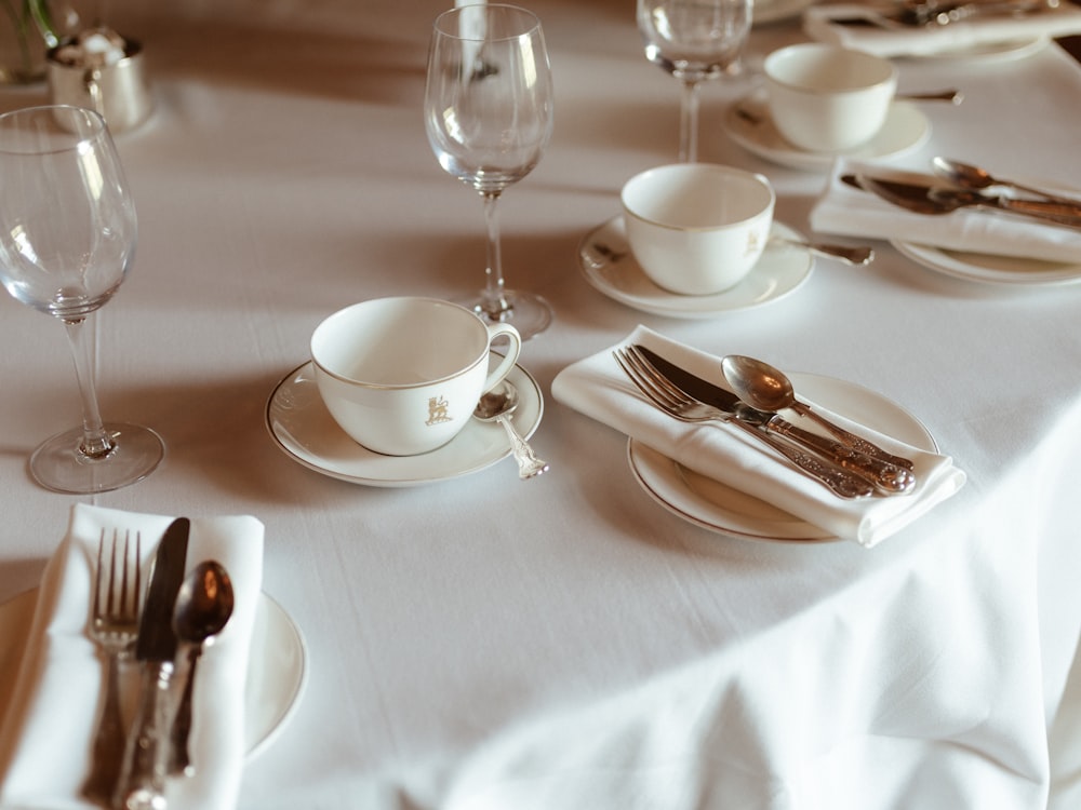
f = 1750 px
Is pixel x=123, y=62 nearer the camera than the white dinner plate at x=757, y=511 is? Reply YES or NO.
NO

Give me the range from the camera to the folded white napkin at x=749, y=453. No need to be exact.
0.93 meters

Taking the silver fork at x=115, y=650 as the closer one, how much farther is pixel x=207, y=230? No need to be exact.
0.42 meters

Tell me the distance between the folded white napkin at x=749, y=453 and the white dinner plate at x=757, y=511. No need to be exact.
0.03 meters

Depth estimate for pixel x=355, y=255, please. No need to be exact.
1.20 meters

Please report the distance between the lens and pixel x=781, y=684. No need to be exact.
0.86 meters

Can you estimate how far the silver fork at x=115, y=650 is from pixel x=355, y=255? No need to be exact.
0.45 meters

